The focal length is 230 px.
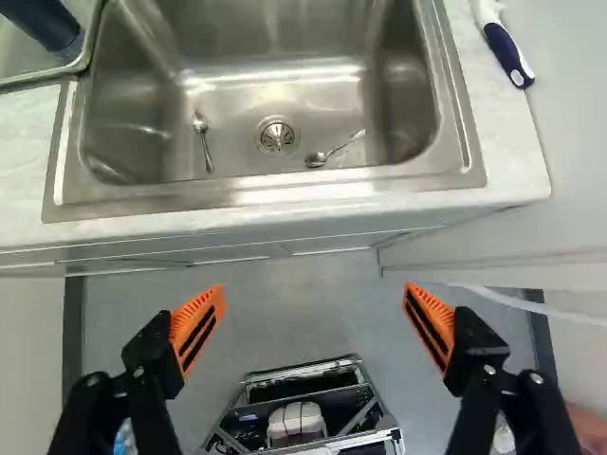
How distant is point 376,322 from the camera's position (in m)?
1.124

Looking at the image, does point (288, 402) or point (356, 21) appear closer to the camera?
point (356, 21)

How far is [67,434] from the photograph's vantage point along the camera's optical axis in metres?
0.078

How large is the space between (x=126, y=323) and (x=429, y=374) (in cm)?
151.2

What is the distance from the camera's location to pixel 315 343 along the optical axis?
1.112 meters

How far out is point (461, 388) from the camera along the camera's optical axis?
11.2 centimetres

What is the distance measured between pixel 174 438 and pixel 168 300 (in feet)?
4.134

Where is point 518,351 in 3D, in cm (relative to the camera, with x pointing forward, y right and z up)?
(112.6, 105.5, -58.7)

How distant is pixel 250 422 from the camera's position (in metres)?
0.888

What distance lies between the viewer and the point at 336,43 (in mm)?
556

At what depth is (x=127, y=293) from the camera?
3.698 feet

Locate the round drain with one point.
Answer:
(276, 136)

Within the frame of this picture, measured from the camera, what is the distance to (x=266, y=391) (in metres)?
1.063

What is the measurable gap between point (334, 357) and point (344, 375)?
0.090 metres

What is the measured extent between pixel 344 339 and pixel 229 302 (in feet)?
1.956

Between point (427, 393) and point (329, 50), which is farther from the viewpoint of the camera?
point (427, 393)

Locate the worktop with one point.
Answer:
(379, 201)

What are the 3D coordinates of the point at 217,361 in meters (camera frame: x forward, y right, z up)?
(1.099, -0.456, -0.611)
